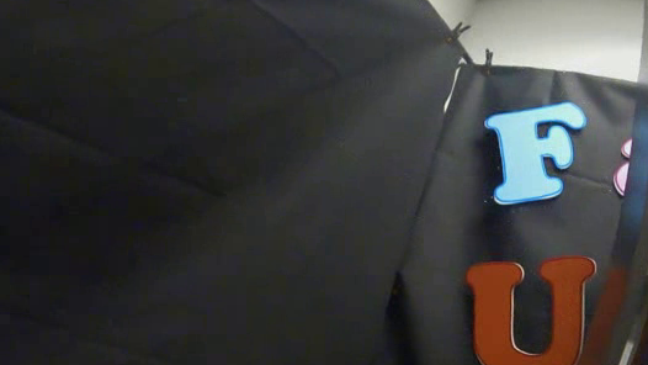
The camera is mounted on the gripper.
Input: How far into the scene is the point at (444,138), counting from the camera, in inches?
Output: 48.8 in
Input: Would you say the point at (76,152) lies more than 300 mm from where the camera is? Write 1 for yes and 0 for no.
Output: 1
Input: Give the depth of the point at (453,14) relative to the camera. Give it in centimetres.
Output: 224.2 cm
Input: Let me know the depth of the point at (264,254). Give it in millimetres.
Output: 723 mm
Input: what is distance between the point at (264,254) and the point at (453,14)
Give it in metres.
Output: 2.268 m
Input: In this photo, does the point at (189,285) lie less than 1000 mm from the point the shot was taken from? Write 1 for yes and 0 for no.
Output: 1
